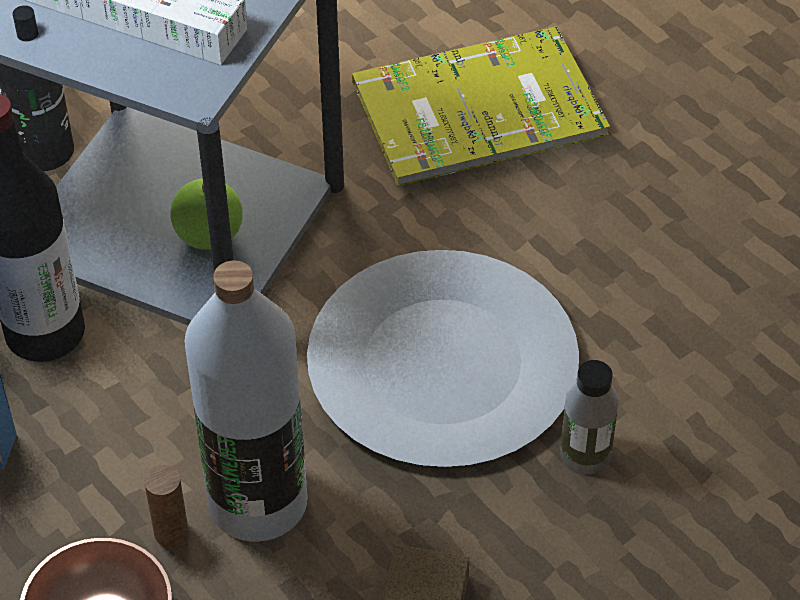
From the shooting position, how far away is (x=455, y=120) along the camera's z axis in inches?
80.28

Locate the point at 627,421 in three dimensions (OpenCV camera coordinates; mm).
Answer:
(207, 111, 1818)

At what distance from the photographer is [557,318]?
187.6 centimetres

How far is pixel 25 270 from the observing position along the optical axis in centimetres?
176.2

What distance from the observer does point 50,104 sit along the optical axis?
1953mm

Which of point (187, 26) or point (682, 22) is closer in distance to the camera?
point (187, 26)

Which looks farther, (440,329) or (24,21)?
(440,329)

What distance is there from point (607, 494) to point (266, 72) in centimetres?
62.2

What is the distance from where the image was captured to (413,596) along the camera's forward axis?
1668mm

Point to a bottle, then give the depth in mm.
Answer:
(247, 408), 1586 mm

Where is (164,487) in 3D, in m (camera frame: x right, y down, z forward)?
(-0.198, 0.158, 1.677)

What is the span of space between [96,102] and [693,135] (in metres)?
0.618

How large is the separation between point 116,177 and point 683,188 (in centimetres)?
56.7

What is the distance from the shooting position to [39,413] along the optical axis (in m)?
1.827

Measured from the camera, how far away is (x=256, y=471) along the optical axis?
165.6 cm

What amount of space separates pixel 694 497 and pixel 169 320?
1.706 ft

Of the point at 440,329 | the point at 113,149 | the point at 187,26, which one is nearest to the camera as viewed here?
the point at 187,26

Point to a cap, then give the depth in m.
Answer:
(25,23), 1.697 m

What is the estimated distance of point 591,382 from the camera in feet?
5.569
